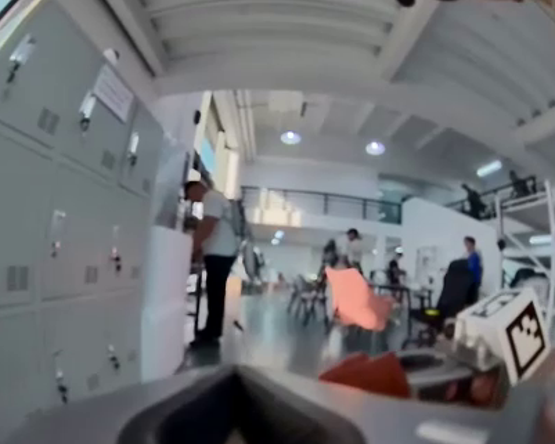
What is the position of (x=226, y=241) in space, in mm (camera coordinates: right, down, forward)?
(-448, 165, 1801)

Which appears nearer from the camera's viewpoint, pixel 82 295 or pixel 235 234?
pixel 82 295

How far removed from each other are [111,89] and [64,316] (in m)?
0.87

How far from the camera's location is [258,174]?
6.59m

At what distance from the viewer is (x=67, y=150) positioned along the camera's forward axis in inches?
17.74

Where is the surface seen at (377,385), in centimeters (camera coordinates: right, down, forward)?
(8.3, 11.9, 12.8)

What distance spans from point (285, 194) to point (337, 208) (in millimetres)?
1651

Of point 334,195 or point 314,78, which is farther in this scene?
point 334,195

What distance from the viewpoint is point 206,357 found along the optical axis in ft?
4.70

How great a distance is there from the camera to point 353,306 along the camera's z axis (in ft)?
6.97

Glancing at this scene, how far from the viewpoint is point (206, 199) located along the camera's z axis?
177.6 centimetres

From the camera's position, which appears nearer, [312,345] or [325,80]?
[325,80]

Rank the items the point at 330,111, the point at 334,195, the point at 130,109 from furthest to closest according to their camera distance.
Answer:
the point at 334,195 > the point at 330,111 > the point at 130,109

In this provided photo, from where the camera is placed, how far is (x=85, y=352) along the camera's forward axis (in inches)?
17.79

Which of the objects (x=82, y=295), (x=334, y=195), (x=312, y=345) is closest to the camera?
(x=82, y=295)

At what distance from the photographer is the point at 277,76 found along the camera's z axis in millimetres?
1688

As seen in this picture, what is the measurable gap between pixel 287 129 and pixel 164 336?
21.885 ft

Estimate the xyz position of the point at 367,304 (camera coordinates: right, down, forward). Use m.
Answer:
(0.960, 0.819, 2.038)

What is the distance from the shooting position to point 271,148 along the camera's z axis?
6.73 metres

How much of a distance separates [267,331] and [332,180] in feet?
18.30

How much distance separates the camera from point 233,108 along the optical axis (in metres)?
5.13

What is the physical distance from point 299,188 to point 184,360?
5.94 metres

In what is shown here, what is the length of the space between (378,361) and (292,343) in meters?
2.26
